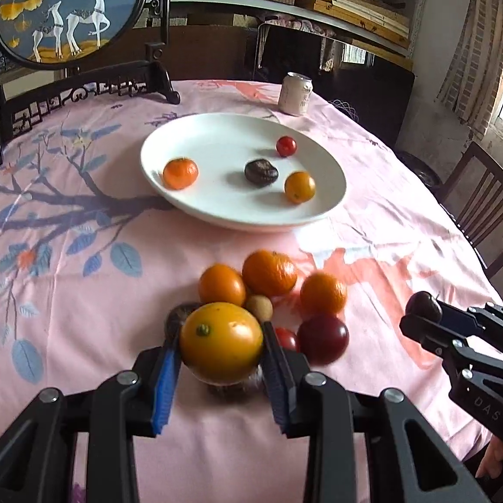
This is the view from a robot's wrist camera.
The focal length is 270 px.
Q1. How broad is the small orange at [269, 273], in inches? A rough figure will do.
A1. 2 in or so.

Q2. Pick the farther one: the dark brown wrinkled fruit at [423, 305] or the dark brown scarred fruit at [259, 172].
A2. The dark brown scarred fruit is further away.

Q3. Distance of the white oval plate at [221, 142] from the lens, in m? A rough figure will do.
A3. About 0.36 m.

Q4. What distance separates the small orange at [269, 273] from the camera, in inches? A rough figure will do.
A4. Estimated at 8 in.

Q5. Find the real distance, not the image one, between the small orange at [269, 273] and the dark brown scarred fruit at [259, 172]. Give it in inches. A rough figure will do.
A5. ~6 in

